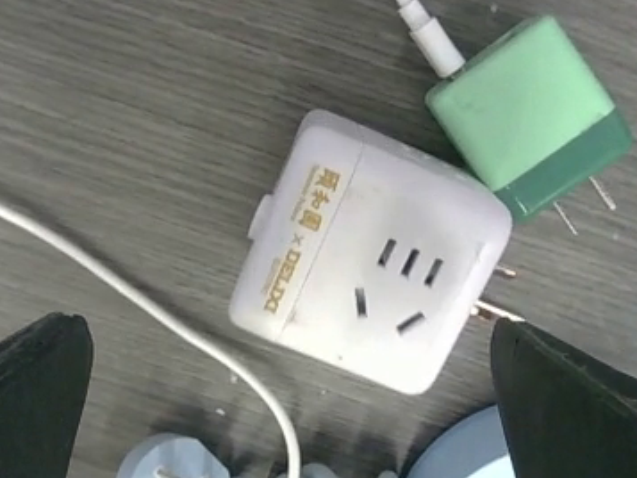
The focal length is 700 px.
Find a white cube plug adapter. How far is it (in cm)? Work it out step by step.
Pixel: (380, 239)
Edges: (260, 208), (473, 303)
Span in the image = √((473 − 260)² + (303 − 208)²) = 233 px
Physical span ≈ 5.8 cm
Depth = focal length × physical span / span in the image = 700 × 5.8 / 233 = 17.4 cm
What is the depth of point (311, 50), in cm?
21.3
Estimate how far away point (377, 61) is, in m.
0.214
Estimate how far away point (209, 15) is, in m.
0.211
